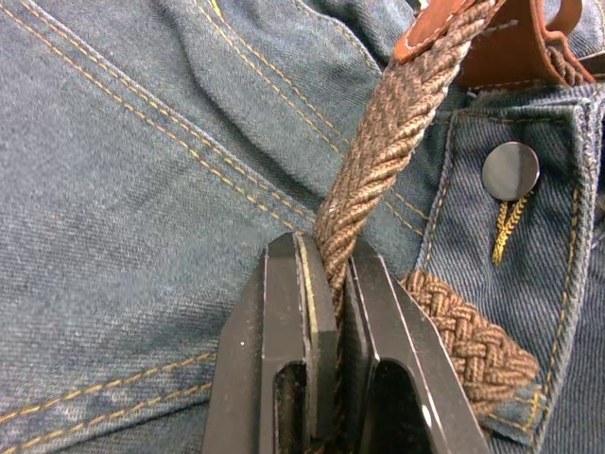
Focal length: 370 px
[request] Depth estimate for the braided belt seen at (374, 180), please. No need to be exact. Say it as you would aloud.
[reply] seventy millimetres
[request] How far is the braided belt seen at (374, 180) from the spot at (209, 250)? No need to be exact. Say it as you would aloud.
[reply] fifty-one millimetres
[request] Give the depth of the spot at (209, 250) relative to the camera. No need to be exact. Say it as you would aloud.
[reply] one hundred millimetres
